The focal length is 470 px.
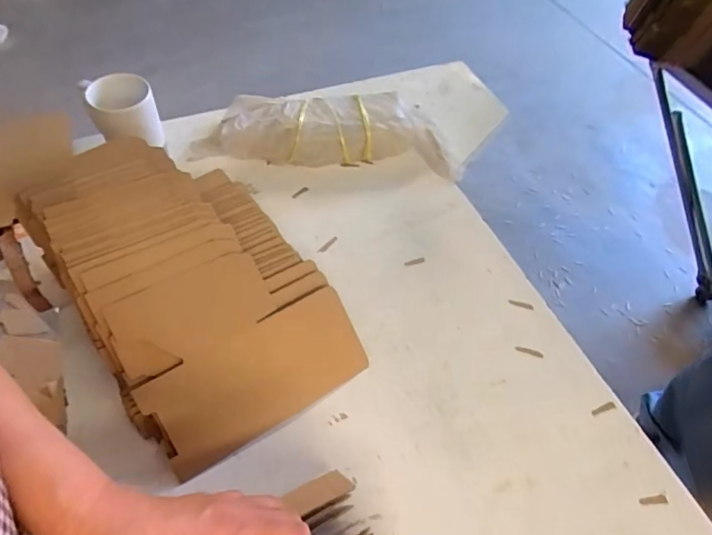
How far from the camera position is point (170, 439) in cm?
49.9

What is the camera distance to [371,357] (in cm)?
60.3

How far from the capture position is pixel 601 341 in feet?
5.113

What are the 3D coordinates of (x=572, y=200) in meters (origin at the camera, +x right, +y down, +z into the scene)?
(0.925, -0.287, 2.007)

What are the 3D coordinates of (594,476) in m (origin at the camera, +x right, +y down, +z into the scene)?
(0.268, 0.234, 0.531)

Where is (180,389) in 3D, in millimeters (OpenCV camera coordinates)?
(-187, 130, 506)

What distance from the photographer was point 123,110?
639 mm

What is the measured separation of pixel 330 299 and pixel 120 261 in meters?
0.239

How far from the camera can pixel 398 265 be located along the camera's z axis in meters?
0.688

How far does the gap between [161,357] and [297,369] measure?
154 millimetres

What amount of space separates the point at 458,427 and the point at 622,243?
5.354 ft

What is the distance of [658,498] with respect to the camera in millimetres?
517

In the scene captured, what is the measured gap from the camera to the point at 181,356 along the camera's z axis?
0.507 metres

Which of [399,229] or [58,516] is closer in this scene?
[58,516]

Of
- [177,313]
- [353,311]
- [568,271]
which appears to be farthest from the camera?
[568,271]

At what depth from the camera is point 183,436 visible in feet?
1.653

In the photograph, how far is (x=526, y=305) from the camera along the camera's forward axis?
2.151ft

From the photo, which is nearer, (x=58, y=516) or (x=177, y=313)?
(x=58, y=516)

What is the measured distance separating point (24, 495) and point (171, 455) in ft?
0.810

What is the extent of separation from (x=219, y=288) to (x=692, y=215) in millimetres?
1609

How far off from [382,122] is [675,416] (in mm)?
1078

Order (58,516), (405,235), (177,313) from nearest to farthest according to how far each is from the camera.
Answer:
(58,516)
(177,313)
(405,235)

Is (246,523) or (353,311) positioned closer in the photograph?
(246,523)
